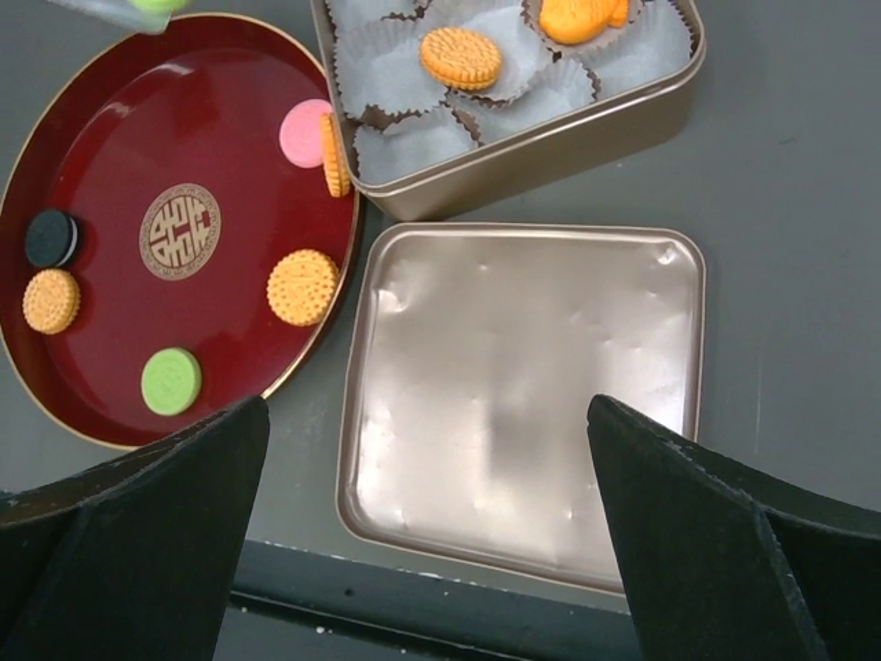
**Suppose the pink cookie at pixel (298, 137) were carried across to the other side of the gripper. Would the gripper then be to the left of it, as the camera sees it?**
Yes.

**Sweeping your eyes across this photo in one direction, from which side, right or left, should you start so that the round orange cookie at pixel (463, 58) is seen before the gold emblem?**
Right.

**Is it wrong to say the round orange cookie at pixel (463, 58) isn't to the right of the pink cookie at pixel (298, 137)?**
Yes.

**If the gold emblem were reflected across the gripper in the camera view, which side of the gripper would it end up on, left or right?**
Right.

**If the red plate at pixel (160, 134) is the target, which direction of camera turn would worsen the aim, right or left?**
Right.

